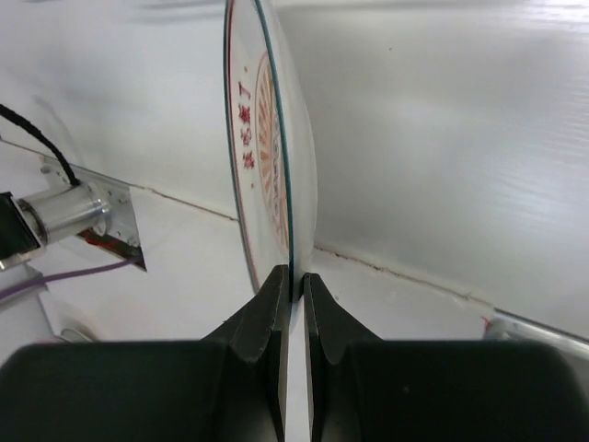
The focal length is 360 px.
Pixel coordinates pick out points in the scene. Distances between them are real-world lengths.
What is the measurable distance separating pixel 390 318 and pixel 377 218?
92mm

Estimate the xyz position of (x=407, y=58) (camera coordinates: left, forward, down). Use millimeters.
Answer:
(-68, 230, -107)

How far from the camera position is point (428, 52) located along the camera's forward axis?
0.223 metres

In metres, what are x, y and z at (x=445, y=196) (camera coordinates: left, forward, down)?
(-0.101, 0.253, -0.020)

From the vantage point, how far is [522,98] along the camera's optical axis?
0.208m

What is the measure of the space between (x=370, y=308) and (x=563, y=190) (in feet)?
0.564

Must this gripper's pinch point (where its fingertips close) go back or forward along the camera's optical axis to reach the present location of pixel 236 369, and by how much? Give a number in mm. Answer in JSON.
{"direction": "back", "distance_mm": 106}

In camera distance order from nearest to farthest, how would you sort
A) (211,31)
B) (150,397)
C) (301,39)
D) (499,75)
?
(150,397) → (499,75) → (301,39) → (211,31)

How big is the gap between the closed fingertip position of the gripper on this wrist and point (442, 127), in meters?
0.155

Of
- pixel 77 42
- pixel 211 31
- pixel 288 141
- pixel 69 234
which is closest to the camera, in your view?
pixel 288 141

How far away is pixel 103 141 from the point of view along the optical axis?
1.438 feet

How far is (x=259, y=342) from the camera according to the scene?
7.6 centimetres

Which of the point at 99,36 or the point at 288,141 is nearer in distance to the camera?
the point at 288,141

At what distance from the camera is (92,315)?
676mm

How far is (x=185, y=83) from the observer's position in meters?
0.334

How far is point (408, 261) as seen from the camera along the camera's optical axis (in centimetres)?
28.7

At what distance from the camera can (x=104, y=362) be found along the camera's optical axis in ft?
0.107

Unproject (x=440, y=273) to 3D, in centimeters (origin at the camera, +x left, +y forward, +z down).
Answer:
(-10.7, 27.7, 3.6)

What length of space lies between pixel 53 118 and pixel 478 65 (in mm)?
513

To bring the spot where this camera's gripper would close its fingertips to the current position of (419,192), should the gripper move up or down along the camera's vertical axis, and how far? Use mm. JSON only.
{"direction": "up", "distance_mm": 45}

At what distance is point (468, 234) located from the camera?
0.834 ft

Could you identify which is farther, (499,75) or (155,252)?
(155,252)

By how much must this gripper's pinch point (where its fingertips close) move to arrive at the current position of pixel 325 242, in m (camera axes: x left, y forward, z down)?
(-0.024, 0.173, -0.006)

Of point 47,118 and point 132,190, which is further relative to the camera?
point 47,118

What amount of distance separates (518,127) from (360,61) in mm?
109

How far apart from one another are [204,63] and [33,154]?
39.6 cm

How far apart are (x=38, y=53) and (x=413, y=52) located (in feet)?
1.500
